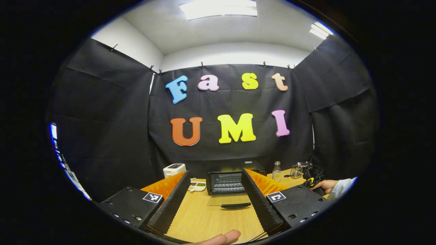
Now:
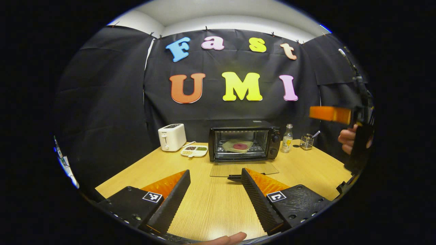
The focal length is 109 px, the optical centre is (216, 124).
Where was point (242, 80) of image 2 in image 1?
[236, 122]
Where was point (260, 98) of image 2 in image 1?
[253, 138]
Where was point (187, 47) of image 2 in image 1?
[185, 88]
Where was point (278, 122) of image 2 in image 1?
[270, 158]
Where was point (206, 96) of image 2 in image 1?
[204, 140]
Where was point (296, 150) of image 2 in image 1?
[286, 180]
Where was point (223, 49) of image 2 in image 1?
[218, 90]
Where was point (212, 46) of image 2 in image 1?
[207, 87]
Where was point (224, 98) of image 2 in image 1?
[220, 141]
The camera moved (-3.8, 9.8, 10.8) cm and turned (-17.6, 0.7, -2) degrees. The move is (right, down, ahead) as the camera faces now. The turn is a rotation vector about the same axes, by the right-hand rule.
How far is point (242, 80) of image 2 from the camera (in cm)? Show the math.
Same point in image 1: (236, 122)
Lens distortion: too large to triangulate
Depth ≈ 81.4 cm
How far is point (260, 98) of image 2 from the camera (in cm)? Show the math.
Same point in image 1: (253, 138)
Lens distortion: too large to triangulate
Depth ≈ 81.8 cm
